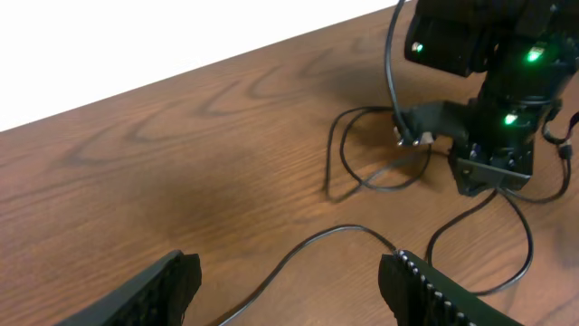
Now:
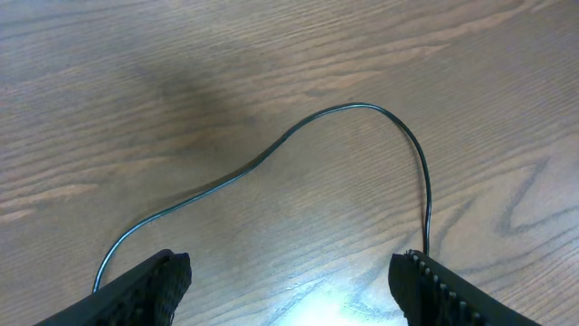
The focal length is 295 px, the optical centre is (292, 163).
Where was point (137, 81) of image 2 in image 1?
[146, 228]
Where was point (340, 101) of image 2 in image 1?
[327, 226]
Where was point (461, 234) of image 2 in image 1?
out of view
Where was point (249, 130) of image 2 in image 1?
[247, 263]
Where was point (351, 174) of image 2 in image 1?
[346, 295]
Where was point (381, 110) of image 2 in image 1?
[364, 230]
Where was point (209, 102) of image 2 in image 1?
[210, 240]
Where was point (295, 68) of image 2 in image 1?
[284, 200]
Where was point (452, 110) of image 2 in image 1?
[427, 220]
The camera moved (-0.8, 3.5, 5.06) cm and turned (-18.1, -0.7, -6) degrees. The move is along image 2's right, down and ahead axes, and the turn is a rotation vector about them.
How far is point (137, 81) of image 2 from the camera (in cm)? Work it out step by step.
Match in image 1: (146, 228)
Lens distortion: small
With the camera's turn undone = (146, 228) rotated by (18.1, 0.7, 6) degrees = (151, 119)
Shift in y = 119 - 81 = 38 px
Pixels from centre = 119 - 163 = -44 px
Depth = (focal length * move down - pixels from centre * move ahead) / shift = (295 * 3.5 - (-44) * 5.06) / 38 = (1032.5 - (-222.64)) / 38 = 1255.14 / 38 = 33.0 cm
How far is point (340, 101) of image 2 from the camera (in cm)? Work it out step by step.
Match in image 1: (327, 226)
Lens distortion: small
With the camera's turn undone = (327, 226) rotated by (18.1, 0.7, 6) degrees = (328, 135)
Shift in y = 135 - 101 = 34 px
Pixels from centre = 135 - 163 = -28 px
Depth = (focal length * move down - pixels from centre * move ahead) / shift = (295 * 3.5 - (-28) * 5.06) / 34 = (1032.5 - (-141.68)) / 34 = 1174.18 / 34 = 34.5 cm
